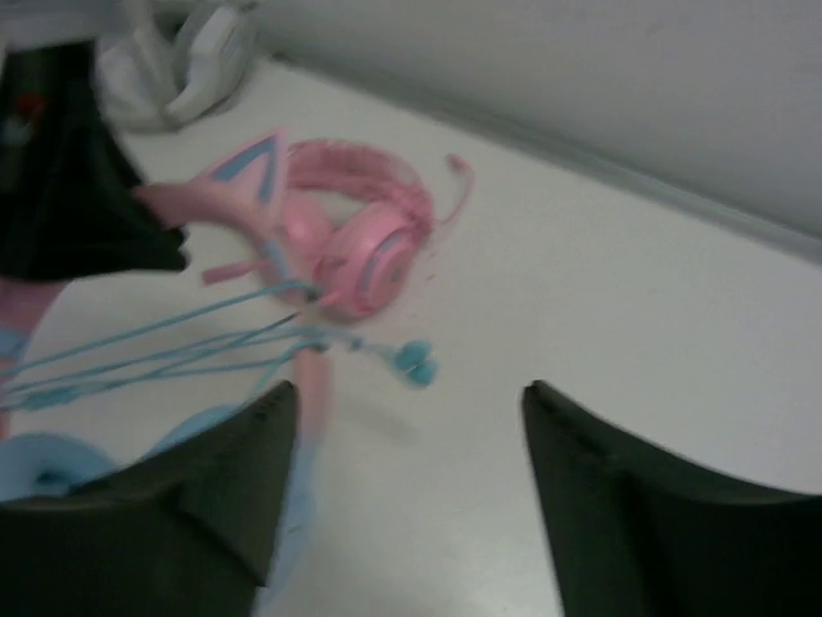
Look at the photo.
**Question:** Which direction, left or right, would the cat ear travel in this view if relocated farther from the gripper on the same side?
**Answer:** left

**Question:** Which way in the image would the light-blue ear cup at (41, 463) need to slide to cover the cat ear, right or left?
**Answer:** right

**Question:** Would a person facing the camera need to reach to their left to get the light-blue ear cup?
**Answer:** no

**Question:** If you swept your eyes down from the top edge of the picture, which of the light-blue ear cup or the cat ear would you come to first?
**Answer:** the cat ear

